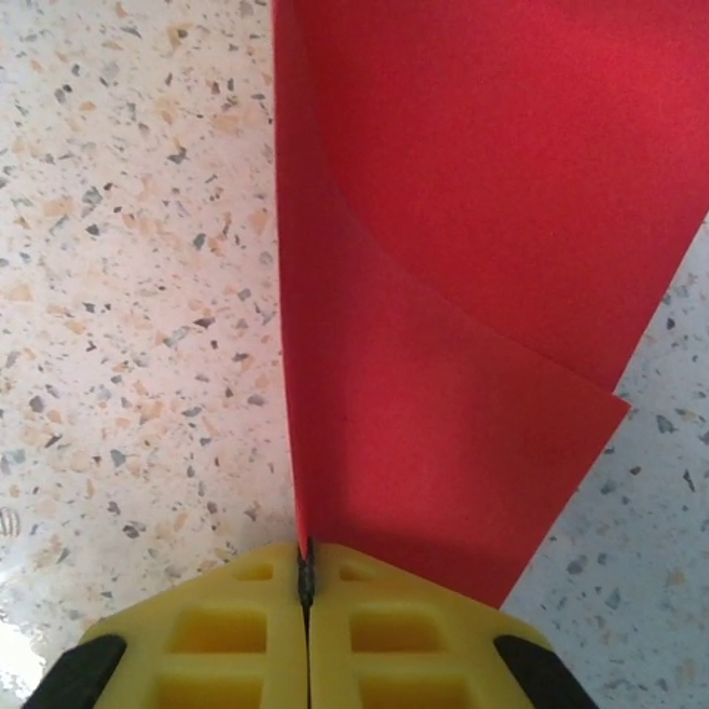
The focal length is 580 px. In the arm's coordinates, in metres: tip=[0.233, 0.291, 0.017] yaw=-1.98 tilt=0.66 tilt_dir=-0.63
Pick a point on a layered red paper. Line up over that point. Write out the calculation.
Layered red paper: pixel (501, 170)
Going straight down, the gripper lands at: (299, 566)
Offset right in the picture ≈ 0.040 m
Offset up in the picture ≈ 0.075 m
Picture right, in the arm's axes = (cos(yaw), sin(yaw)) = (cos(-1.98), sin(-1.98)) = (-0.398, -0.917)
Picture up, in the arm's axes = (-sin(yaw), cos(yaw)) = (0.917, -0.398)
Move = offset right * picture right + offset up * picture up = 0.040 * (-0.398, -0.917) + 0.075 * (0.917, -0.398) = (0.053, -0.067) m
Target = tip + move = (0.233, 0.291) + (0.053, -0.067) = (0.286, 0.224) m
Length of the move = sqrt(0.053^2 + (-0.067)^2) = 0.085 m
Lined up before the move (within 0.02 m)? 0.085 >= 0.02, so no
